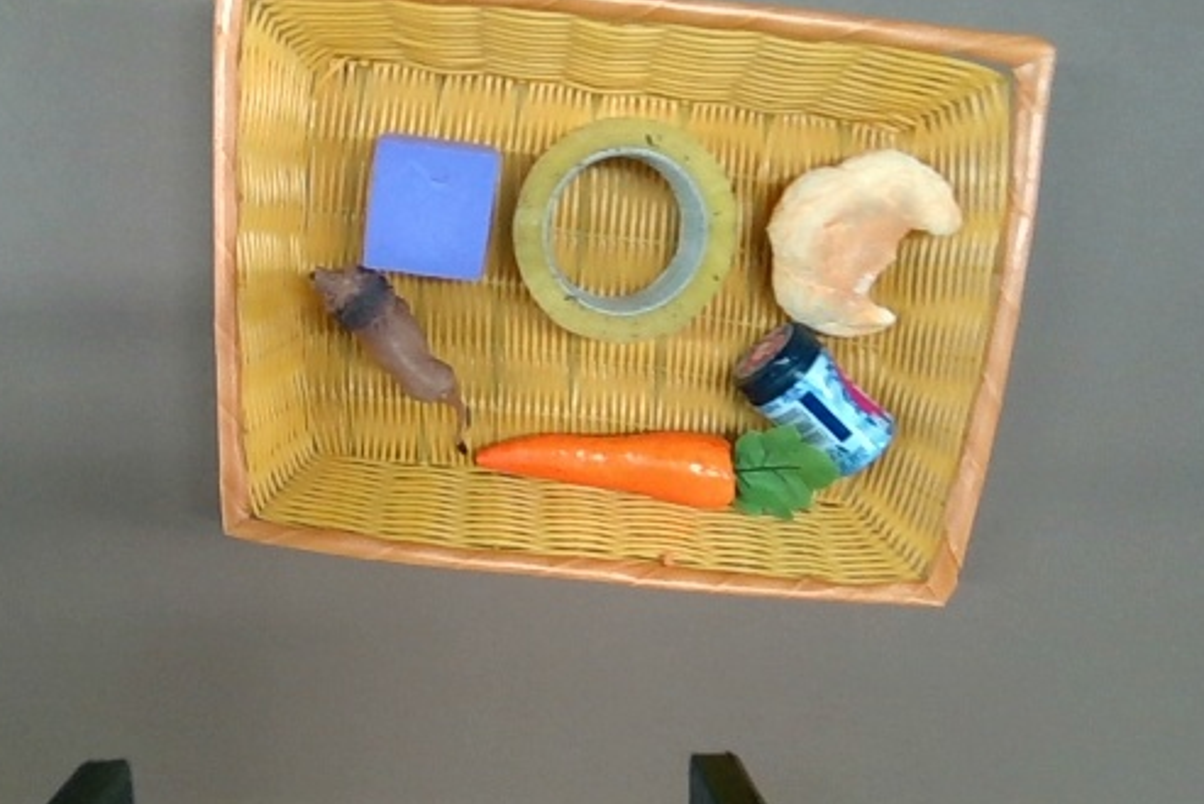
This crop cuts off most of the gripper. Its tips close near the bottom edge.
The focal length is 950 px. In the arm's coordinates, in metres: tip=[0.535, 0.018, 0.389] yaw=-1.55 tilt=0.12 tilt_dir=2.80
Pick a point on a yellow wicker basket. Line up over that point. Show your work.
Yellow wicker basket: pixel (338, 57)
Going straight down, the gripper lands at: (479, 377)
Error right in the picture ≈ -0.070 m
Error up in the picture ≈ 0.170 m
Picture right, in the arm's axes = (cos(yaw), sin(yaw)) = (cos(-1.55), sin(-1.55)) = (0.021, -1.000)
Picture up, in the arm's axes = (-sin(yaw), cos(yaw)) = (1.000, 0.021)
Move = error right × picture right + error up × picture up = -0.070 × (0.021, -1.000) + 0.170 × (1.000, 0.021) = (0.169, 0.074) m
Goal = tip + move = (0.535, 0.018) + (0.169, 0.074) = (0.704, 0.092) m
Distance to move = √(0.169² + 0.074²) = 0.184 m
Already lined up (within 0.02 m)? 0.184 ≥ 0.02, so no
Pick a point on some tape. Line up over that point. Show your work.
Tape: pixel (675, 299)
Going straight down, the gripper lands at: (479, 377)
Error right in the picture ≈ 0.100 m
Error up in the picture ≈ 0.047 m
Picture right, in the arm's axes = (cos(yaw), sin(yaw)) = (cos(-1.55), sin(-1.55)) = (0.021, -1.000)
Picture up, in the arm's axes = (-sin(yaw), cos(yaw)) = (1.000, 0.021)
Move = error right × picture right + error up × picture up = 0.100 × (0.021, -1.000) + 0.047 × (1.000, 0.021) = (0.049, -0.099) m
Goal = tip + move = (0.535, 0.018) + (0.049, -0.099) = (0.584, -0.081) m
Distance to move = √(0.049² + (-0.099)²) = 0.110 m
Already lined up (within 0.02 m)? 0.110 ≥ 0.02, so no
